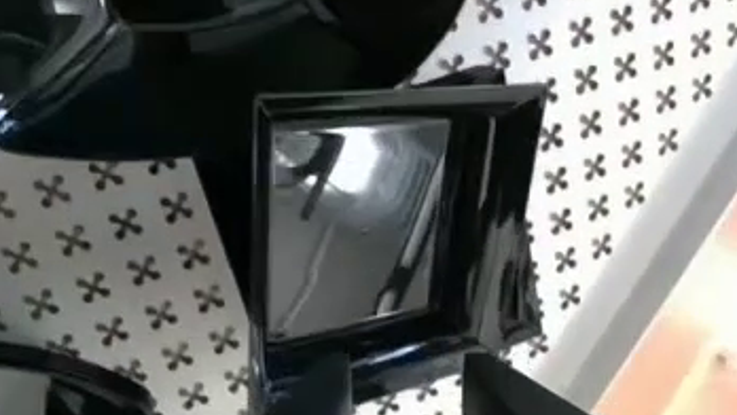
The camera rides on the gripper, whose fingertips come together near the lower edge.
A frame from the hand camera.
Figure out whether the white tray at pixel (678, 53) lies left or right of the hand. right
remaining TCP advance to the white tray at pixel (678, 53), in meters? roughly 0.087 meters
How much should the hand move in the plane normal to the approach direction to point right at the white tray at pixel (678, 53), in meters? right: 0.071 meters, up: 0.046 meters
